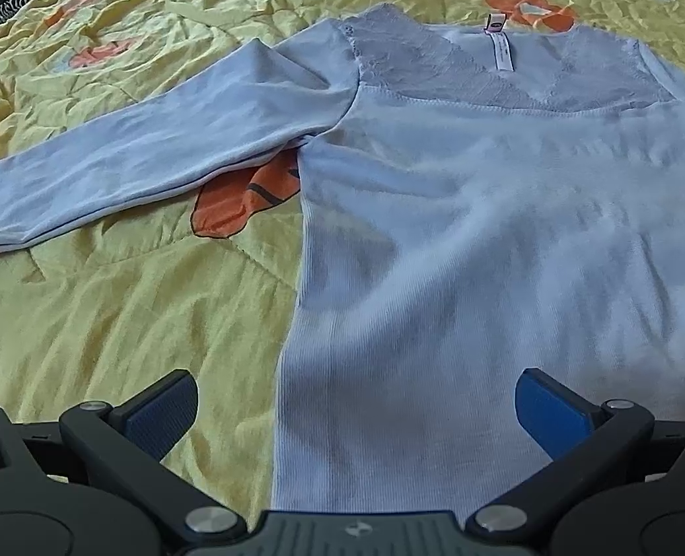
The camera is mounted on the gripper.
**What's the depth to point 414,26?
A) 123 mm
B) 212 mm
C) 364 mm**
C) 364 mm

**Work out how far point 453,116 is from point 414,26.
A) 369 mm
B) 130 mm
C) 219 mm**
B) 130 mm

**What margin of depth does point 390,137 have over point 220,336?
A) 245 mm
B) 41 mm
C) 135 mm
D) 74 mm**
D) 74 mm

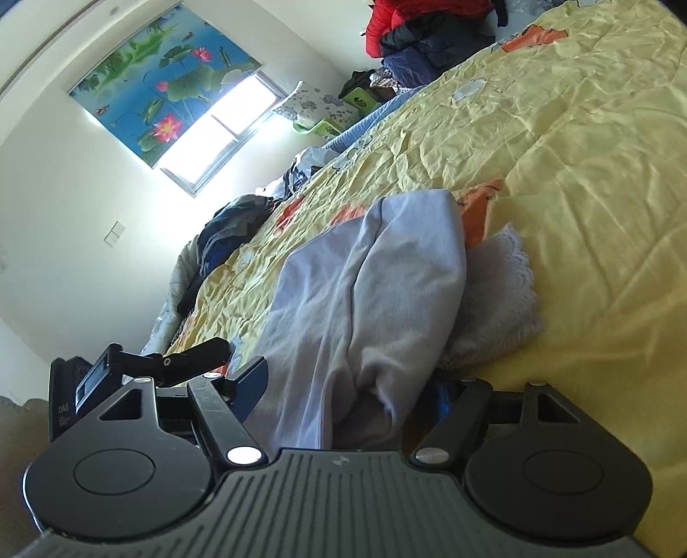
**What's the depth to point 179,85?
A) 871 mm
B) 1898 mm**
B) 1898 mm

**Work out how far point 140,385 is from point 353,495.
A) 45 mm
B) 68 mm
C) 19 mm
D) 29 mm**
B) 68 mm

**What margin of depth does point 455,178 have over point 140,385?
A) 168 mm
B) 266 mm**
A) 168 mm

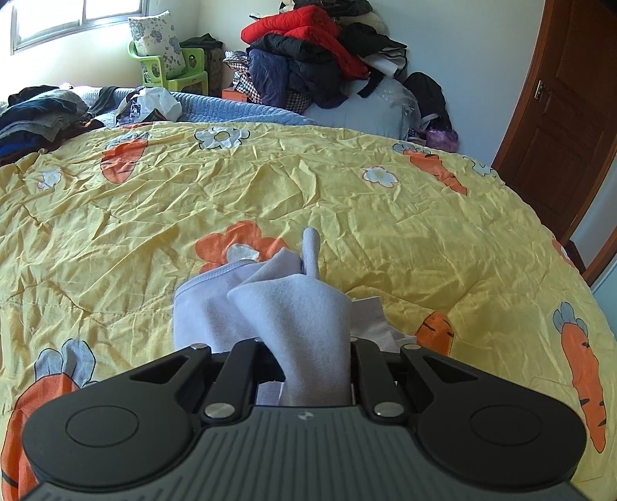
**What's the depth to point 434,237?
A) 358 mm
B) 1440 mm
C) 570 mm
D) 906 mm**
A) 358 mm

**Work out how far point 113,107 is from point 443,377.
A) 1786 mm
B) 1131 mm**
B) 1131 mm

**What margin of depth does point 294,182 have over point 443,377?
A) 560 mm
B) 946 mm
C) 196 mm
D) 332 mm**
D) 332 mm

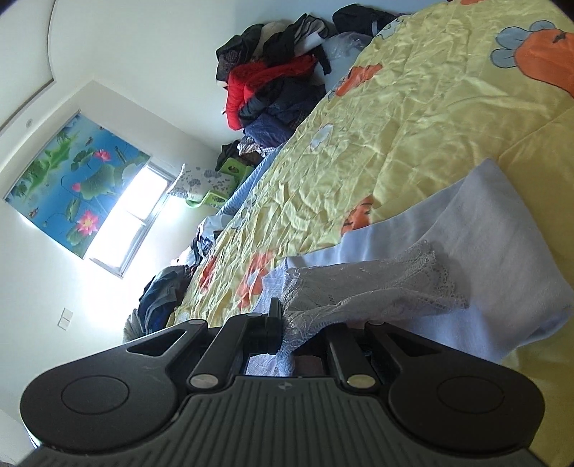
**What's the depth to point 184,283?
A) 498 mm
B) 882 mm
C) 1565 mm
D) 281 mm**
B) 882 mm

**Work out how far point 440,442 is from point 177,92.
A) 1926 mm
B) 2893 mm
C) 1282 mm
D) 853 mm**
B) 2893 mm

**What margin of depth does point 177,92 have over point 440,442?
A) 20432 mm
B) 9736 mm
C) 2210 mm
D) 4639 mm**
C) 2210 mm

